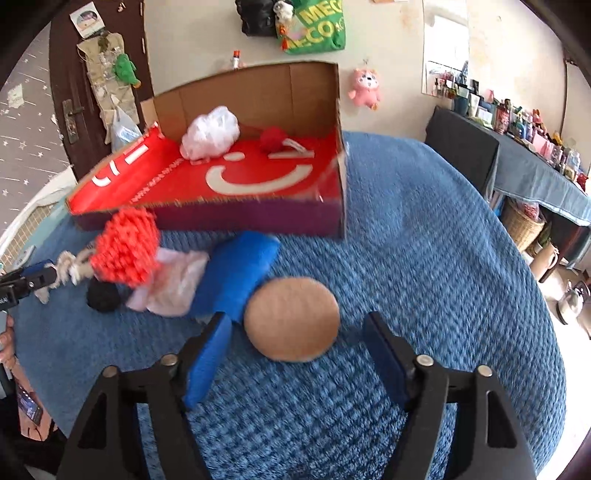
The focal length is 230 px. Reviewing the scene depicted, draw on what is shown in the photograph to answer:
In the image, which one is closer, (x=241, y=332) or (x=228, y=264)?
(x=241, y=332)

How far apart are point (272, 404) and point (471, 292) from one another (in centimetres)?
15.1

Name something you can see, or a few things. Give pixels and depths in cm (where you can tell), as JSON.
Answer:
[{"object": "blue cloth", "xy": [236, 275], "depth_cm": 13.9}, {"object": "cluttered table", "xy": [535, 147]}, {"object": "pink cloth", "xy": [173, 284], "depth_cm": 14.4}, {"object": "door", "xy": [66, 92]}, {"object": "wicker basket", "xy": [522, 225]}]

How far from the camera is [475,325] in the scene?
0.11 metres

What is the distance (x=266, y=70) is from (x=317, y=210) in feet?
0.98

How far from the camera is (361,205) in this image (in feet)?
0.68

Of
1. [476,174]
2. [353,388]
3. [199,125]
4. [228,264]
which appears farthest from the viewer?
[476,174]

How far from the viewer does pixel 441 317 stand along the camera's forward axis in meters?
0.12

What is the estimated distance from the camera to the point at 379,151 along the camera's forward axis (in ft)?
1.03

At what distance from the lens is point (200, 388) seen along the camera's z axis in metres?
0.07

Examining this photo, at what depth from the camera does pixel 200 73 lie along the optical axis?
979 mm

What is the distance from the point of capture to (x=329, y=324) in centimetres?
11.6

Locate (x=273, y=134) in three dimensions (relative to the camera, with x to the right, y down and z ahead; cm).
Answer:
(-3.4, -18.2, 30.3)

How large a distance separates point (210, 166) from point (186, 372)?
0.979 feet

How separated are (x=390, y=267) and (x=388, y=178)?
14.8 centimetres

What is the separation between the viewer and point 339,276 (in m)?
0.15

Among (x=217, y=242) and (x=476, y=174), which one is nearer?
(x=217, y=242)

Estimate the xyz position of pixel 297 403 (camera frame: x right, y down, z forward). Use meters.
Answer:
(0.001, 0.073, 0.096)
